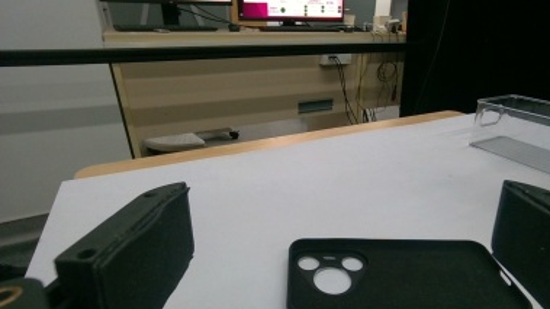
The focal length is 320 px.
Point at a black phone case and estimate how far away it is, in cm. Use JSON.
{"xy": [424, 280], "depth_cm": 24.2}
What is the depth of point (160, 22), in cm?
183.3
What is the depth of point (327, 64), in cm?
163.4
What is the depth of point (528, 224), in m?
0.077
